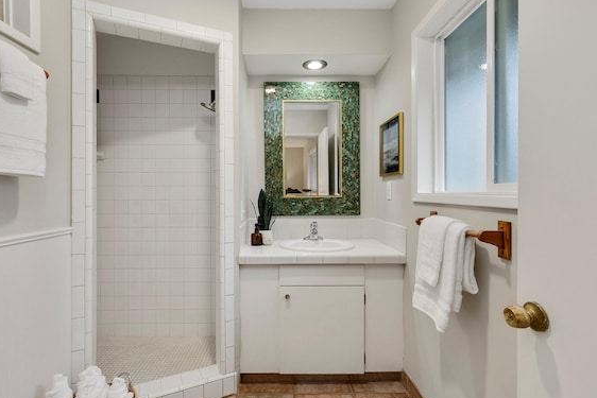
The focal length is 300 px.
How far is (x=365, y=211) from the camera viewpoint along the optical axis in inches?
97.1

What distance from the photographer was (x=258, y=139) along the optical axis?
238 cm

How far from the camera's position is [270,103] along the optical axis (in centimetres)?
237

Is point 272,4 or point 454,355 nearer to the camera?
point 454,355

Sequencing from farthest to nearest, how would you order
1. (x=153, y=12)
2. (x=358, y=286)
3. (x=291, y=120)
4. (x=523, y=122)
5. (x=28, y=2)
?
(x=291, y=120) → (x=358, y=286) → (x=153, y=12) → (x=28, y=2) → (x=523, y=122)

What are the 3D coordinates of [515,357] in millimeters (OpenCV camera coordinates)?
(705, 515, 1044)

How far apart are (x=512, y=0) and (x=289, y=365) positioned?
6.82 feet

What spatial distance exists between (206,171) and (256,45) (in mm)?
987

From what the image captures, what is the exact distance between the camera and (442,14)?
146 centimetres

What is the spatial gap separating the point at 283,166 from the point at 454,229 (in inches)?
57.0

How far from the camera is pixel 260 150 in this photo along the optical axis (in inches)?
93.9

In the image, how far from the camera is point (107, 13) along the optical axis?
142 centimetres

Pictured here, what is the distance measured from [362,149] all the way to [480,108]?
1.14 m

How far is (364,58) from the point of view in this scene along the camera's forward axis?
211 centimetres

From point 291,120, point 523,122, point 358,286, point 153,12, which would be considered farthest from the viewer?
point 291,120

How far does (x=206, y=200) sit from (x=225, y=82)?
96cm

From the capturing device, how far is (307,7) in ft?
6.58

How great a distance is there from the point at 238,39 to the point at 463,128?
1.32 m

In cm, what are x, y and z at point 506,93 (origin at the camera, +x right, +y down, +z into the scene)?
(77, -39, 116)

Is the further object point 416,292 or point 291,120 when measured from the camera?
point 291,120

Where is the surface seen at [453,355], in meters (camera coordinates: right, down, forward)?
(0.69, 0.70, 1.42)

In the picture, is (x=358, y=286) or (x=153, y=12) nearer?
(x=153, y=12)

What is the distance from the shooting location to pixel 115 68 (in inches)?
86.2
